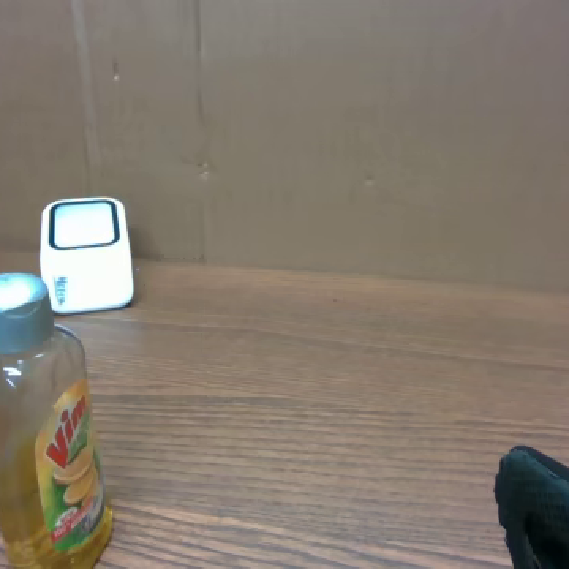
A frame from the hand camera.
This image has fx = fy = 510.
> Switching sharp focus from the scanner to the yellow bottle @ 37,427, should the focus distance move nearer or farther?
Nearer.
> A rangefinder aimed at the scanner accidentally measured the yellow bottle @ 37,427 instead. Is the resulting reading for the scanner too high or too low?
Too low.
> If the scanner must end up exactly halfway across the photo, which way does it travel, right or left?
Right.
